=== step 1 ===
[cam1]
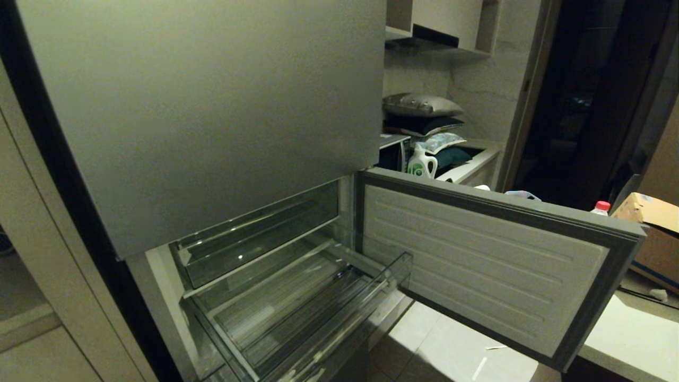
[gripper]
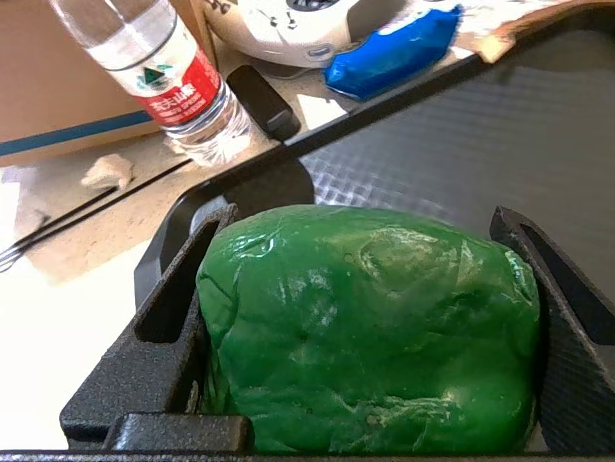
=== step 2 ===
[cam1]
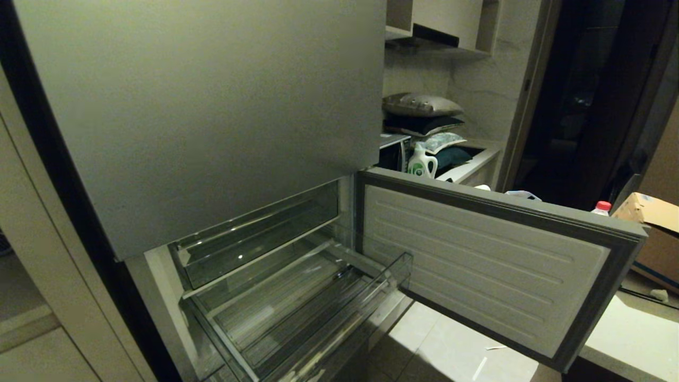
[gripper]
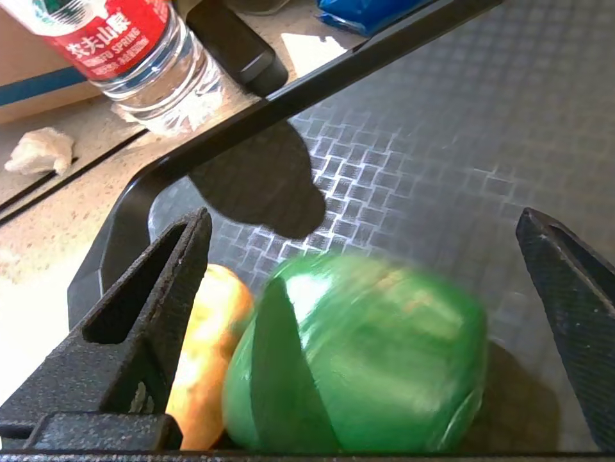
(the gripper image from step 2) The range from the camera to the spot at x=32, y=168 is 31 centimeters.
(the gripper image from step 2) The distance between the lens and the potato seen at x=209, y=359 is 16 centimeters.
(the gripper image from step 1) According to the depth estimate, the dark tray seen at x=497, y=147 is 28 centimeters from the camera.
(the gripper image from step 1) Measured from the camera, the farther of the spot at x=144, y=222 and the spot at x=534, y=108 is the spot at x=144, y=222.
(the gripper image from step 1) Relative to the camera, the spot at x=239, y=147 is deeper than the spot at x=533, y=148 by 9 centimeters.
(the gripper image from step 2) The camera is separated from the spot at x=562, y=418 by 15 centimeters.
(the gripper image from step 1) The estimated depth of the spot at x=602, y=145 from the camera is 26 centimeters.
